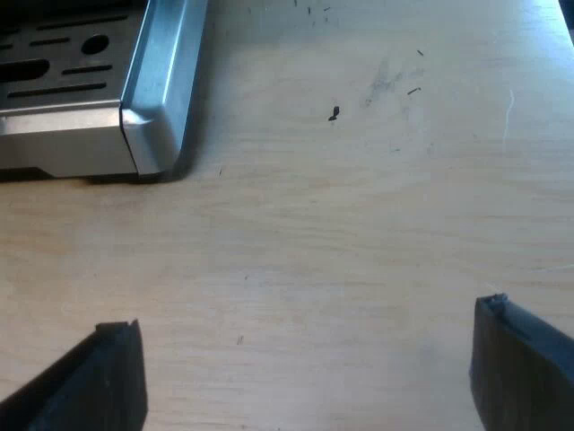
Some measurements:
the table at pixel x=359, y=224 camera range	0.329 metres.
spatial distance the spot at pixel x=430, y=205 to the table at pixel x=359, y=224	0.044 metres.
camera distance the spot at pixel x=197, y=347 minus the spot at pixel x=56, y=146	-0.048 metres.
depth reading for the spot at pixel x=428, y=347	0.283 metres.
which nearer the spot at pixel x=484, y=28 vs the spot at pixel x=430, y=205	The spot at pixel x=430, y=205.
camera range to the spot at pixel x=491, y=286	0.296 metres.
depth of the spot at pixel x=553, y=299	0.287 metres.
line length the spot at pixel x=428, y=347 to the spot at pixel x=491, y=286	0.049 metres.
